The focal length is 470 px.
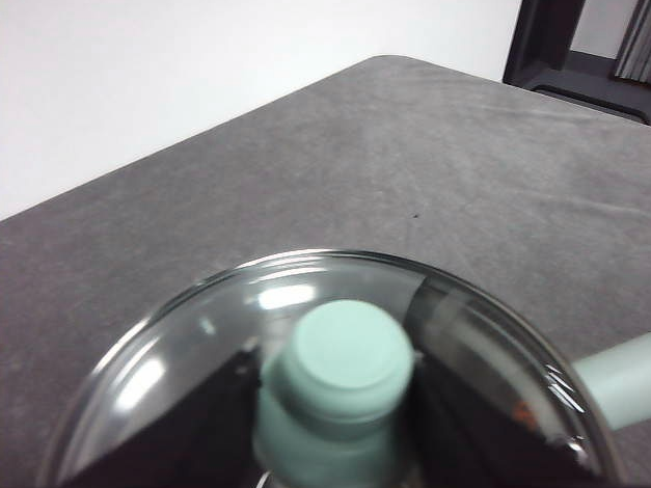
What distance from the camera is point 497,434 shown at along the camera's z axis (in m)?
0.077

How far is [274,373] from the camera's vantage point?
4.30 inches

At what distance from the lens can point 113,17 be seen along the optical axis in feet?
1.442

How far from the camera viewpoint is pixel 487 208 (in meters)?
0.467

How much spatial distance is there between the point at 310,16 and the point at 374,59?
17.1 centimetres

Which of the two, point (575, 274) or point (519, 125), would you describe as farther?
point (519, 125)

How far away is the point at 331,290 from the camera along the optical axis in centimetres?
18.4

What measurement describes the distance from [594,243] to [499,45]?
36.53 inches

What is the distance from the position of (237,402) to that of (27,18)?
1.395 feet

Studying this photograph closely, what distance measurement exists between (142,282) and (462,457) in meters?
0.347

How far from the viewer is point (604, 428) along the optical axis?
0.134 m

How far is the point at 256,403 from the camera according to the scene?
4.43 inches

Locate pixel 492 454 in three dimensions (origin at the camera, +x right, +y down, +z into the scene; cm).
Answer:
(2.5, 3.2, 7.2)

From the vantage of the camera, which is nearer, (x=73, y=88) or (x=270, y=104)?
(x=73, y=88)

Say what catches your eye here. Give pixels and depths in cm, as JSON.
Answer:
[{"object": "lid", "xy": [334, 379], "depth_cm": 10.0}]

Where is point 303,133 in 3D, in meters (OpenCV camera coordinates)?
(-0.027, -0.135, 0.576)

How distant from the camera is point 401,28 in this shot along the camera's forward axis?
0.811m

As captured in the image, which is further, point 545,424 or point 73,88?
point 73,88
